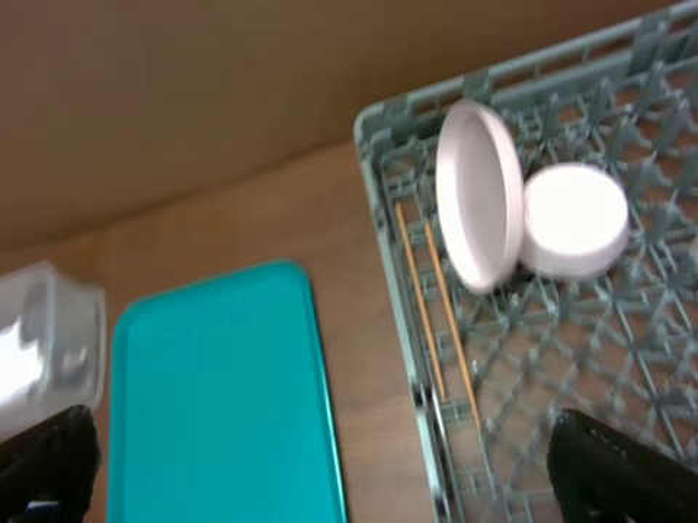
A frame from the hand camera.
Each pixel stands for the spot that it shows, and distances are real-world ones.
For the log: distance between the spot at pixel (594, 215) and the spot at pixel (291, 397)?
0.383 metres
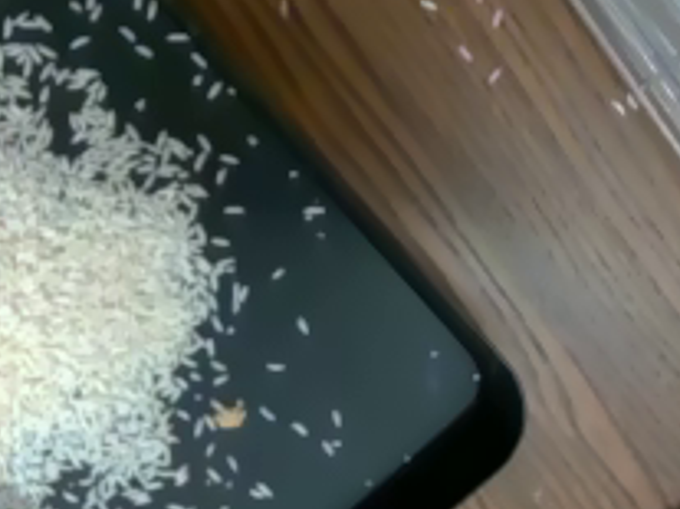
For the log: distance between the spot at pixel (340, 139) and the spot at pixel (96, 152)?
0.080 metres
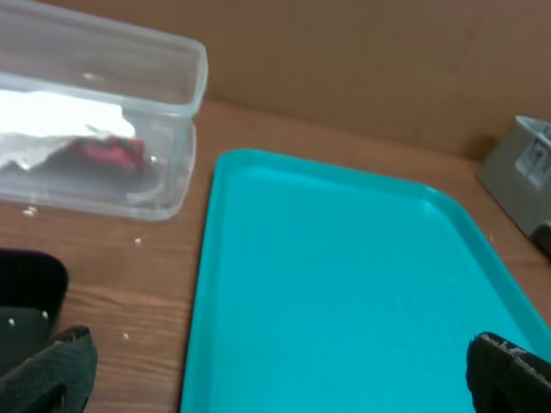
For the log: distance between the spot at pixel (312, 24) and the spot at pixel (54, 52)?
0.315 metres
